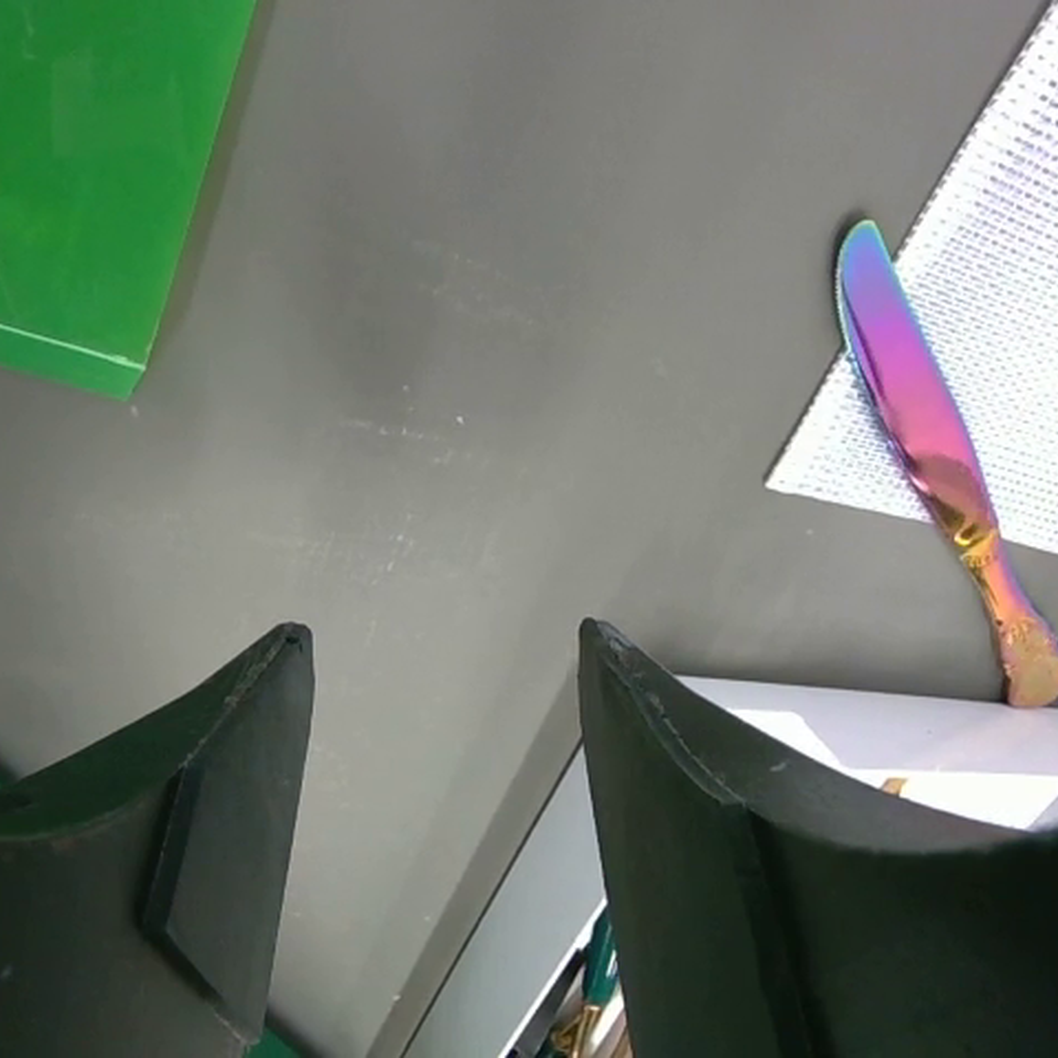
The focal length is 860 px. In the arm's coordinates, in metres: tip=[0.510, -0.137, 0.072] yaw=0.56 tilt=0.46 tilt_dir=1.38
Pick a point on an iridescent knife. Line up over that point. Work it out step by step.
Iridescent knife: at (913, 402)
Going straight down, the gripper lands at: (372, 510)
Error right in the image ~ 0.136 m
Error up in the image ~ 0.010 m
Image right, in the arm's axes = (cos(yaw), sin(yaw)) = (cos(0.56), sin(0.56)) = (0.847, 0.531)
Image up, in the arm's axes = (-sin(yaw), cos(yaw)) = (-0.531, 0.847)
Move = error right * image right + error up * image up = 0.136 * (0.847, 0.531) + 0.010 * (-0.531, 0.847) = (0.110, 0.081) m
Target = tip + move = (0.510, -0.137) + (0.110, 0.081) = (0.620, -0.056) m
Distance to move = sqrt(0.110**2 + 0.081**2) = 0.137 m
Lined up before moving (within 0.02 m)? 0.137 >= 0.02, so no
